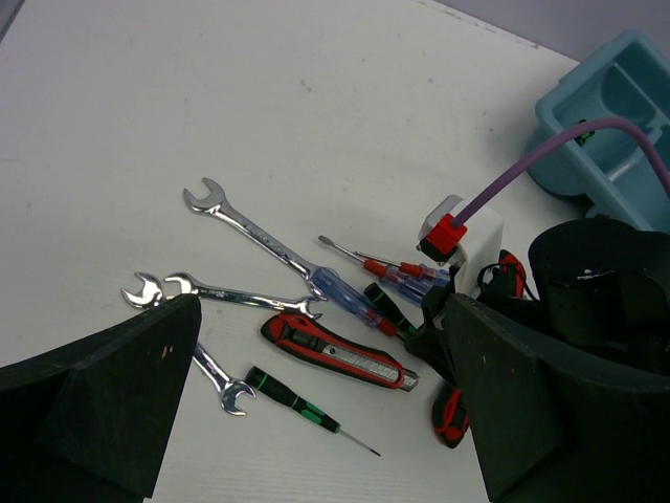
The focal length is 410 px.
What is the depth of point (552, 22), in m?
0.62
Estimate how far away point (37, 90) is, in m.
0.39
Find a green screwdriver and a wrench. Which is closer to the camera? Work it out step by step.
Green screwdriver: pixel (259, 379), depth ≈ 36.0 cm
Wrench: pixel (215, 204), depth ≈ 40.8 cm
Comparison: 36.0 < 40.8
Closer: green screwdriver
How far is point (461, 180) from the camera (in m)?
0.52
